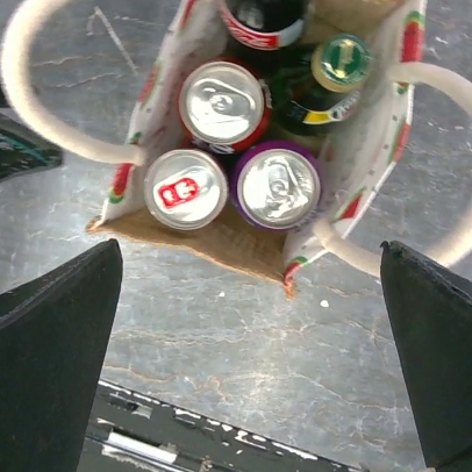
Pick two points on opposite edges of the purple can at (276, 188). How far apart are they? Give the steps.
Real size ≈ 5.9 cm
Edge pixels: (272, 142), (281, 229)
Size in the image = √((281 - 272)² + (229 - 142)²) = 87 px
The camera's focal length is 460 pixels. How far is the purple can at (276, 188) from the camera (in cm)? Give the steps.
Depth = focal length · real size / size in the image = 460 · 5.9 / 87 = 31.2 cm
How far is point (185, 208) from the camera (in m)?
0.288
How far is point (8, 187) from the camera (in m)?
0.424
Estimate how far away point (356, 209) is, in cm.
28.4
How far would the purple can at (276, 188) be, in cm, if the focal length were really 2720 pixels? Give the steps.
Depth = focal length · real size / size in the image = 2720 · 5.9 / 87 = 184.5 cm
